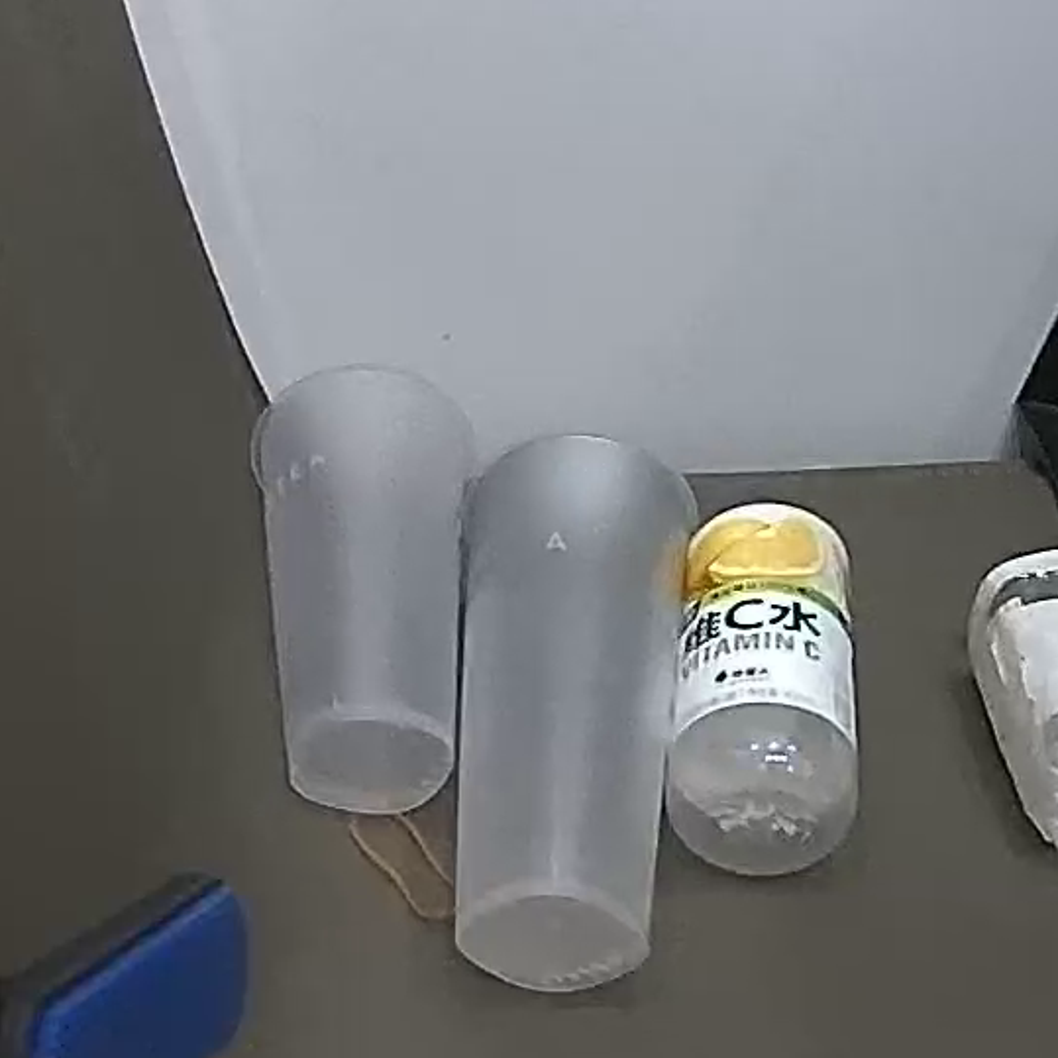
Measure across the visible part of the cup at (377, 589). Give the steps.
Real size: about 6.4 cm
Edges: (271, 589), (460, 589)
Size in the image = 460 - 271 = 189 px
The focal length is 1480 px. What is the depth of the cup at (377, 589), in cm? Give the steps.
Depth = focal length * real size / size in the image = 1480 * 6.4 / 189 = 50.1 cm
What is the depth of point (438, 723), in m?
0.456
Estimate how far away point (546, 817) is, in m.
0.419
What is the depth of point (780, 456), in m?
0.682
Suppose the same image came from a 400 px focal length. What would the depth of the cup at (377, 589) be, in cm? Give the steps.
Depth = focal length * real size / size in the image = 400 * 6.4 / 189 = 13.5 cm
